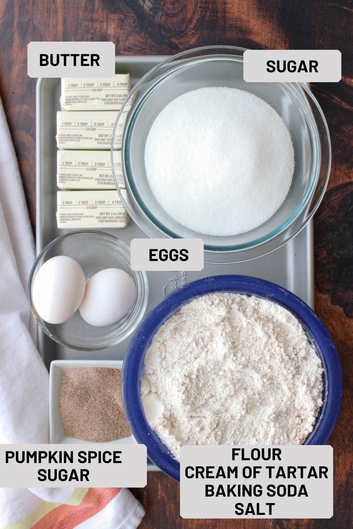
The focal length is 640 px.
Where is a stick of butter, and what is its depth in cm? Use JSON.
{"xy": [91, 209], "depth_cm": 56.2}
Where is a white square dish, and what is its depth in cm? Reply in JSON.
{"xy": [55, 396], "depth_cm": 56.1}
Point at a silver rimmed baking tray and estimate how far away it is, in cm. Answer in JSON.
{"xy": [160, 284], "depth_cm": 57.2}
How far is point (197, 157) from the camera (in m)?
0.499
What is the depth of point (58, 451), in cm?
56.6
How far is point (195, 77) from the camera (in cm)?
53.8
